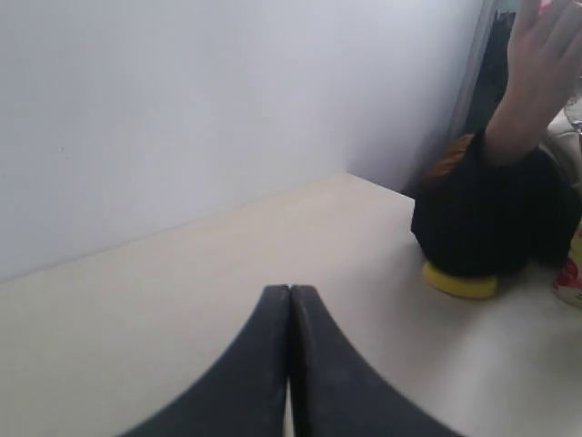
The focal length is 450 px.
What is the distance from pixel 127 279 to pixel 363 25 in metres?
0.651

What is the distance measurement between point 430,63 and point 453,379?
87.0 cm

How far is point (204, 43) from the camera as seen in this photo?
0.641 meters

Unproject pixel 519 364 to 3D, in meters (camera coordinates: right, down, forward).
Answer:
(0.275, 0.199, 0.541)

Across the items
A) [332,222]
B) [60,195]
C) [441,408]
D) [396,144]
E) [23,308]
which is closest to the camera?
[441,408]

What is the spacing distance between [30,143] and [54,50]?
10.9 cm

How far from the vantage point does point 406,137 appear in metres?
1.229

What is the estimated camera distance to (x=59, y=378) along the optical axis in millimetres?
442

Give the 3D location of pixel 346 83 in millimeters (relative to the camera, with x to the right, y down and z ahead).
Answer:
(120, -240, 934)

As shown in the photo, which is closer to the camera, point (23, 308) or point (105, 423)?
point (105, 423)

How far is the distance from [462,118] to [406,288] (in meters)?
0.873

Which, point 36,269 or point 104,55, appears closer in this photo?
point 104,55

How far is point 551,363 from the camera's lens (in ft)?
1.803

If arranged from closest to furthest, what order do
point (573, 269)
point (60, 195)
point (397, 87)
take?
point (60, 195)
point (573, 269)
point (397, 87)

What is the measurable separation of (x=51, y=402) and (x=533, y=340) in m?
0.561

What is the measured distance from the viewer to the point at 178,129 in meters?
0.669

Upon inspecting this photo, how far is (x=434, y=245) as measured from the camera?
65.2cm

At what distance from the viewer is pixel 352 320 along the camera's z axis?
580 millimetres

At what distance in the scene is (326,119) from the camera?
0.933 meters

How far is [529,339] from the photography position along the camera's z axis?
0.589 m

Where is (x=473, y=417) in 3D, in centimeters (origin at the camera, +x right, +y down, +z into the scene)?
(18.7, 22.3, 46.1)

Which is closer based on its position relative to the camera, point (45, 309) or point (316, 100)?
point (45, 309)

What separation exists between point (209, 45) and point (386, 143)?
632 millimetres
